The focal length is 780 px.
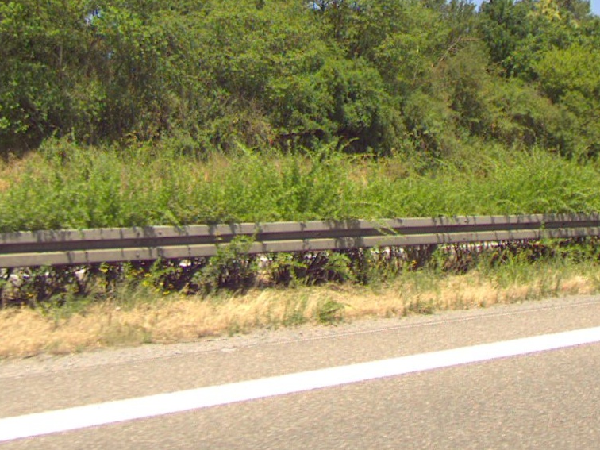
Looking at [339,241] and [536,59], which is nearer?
[339,241]

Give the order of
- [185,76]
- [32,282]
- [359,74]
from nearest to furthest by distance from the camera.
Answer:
[32,282], [185,76], [359,74]

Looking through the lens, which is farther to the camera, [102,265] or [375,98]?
[375,98]

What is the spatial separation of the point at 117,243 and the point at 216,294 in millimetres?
1002

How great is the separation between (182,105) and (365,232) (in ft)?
83.9

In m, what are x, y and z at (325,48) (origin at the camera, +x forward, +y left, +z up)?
(37.83, -1.22, 8.31)

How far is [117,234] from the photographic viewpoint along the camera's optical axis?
708cm

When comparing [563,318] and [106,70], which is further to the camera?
[106,70]

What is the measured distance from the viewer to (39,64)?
30.7 m

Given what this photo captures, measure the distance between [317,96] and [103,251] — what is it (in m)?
29.9

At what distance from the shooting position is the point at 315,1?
4377 centimetres

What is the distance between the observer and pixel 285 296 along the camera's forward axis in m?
7.28

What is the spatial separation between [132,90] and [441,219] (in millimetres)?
25476

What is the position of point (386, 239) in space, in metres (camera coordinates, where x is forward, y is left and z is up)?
(9.10, -0.96, -0.14)

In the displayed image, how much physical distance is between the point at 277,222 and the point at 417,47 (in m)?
36.2

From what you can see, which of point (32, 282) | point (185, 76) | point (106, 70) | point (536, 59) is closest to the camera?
point (32, 282)

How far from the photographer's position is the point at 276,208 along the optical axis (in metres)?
7.99

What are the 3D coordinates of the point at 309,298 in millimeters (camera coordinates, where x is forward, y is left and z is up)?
(7292, -75, -634)

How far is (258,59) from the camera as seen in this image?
120 feet

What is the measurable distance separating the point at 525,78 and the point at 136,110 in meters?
31.4

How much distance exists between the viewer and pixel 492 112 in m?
44.6

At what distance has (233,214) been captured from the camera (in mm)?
7838

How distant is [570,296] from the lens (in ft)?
27.2
